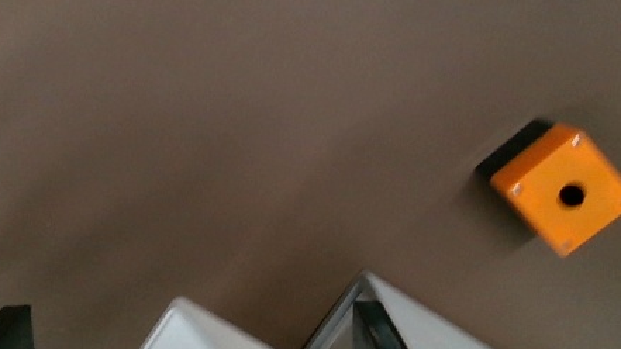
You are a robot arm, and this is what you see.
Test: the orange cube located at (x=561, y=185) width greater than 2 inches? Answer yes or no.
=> Yes
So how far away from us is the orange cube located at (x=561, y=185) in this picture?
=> Maybe 16.9 inches.
